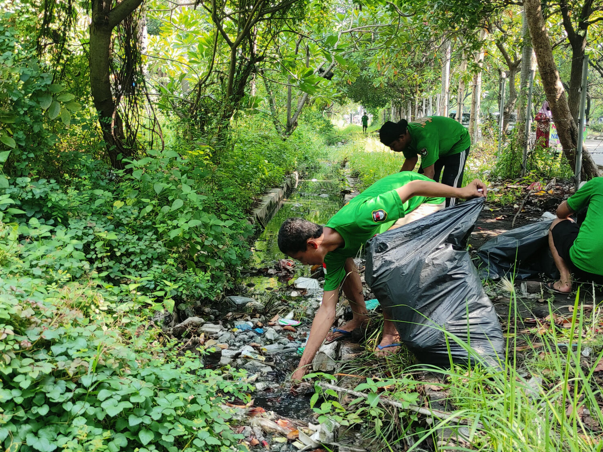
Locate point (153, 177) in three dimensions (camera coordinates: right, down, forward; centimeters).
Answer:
(-102, -34, 416)

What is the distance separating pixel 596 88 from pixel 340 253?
44627mm

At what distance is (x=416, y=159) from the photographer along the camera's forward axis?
5.67 m

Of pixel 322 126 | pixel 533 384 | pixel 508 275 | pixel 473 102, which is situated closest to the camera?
pixel 533 384

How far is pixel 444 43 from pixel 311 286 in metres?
6.55

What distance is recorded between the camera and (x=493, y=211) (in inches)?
306

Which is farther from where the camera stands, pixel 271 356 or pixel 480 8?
pixel 480 8

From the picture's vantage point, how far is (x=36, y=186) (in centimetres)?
363

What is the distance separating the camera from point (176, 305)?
4031 millimetres

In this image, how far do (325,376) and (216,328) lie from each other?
46.5 inches

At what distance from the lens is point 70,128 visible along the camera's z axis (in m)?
4.58

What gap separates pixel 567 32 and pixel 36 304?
763cm

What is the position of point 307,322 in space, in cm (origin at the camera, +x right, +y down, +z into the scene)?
(5, 69, 427)

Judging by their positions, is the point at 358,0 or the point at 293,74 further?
the point at 293,74

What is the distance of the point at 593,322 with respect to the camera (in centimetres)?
296

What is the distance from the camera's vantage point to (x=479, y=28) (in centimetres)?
839

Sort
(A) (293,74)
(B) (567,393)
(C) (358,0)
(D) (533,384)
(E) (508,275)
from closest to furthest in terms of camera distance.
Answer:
(B) (567,393) < (D) (533,384) < (E) (508,275) < (C) (358,0) < (A) (293,74)

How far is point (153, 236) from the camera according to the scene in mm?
3873

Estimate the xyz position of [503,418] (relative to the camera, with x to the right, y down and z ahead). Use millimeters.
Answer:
(659, 628, 1914)

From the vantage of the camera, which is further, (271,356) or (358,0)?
(358,0)

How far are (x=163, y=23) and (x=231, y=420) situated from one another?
629 cm

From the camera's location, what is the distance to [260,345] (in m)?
3.86

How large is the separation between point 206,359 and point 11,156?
187cm
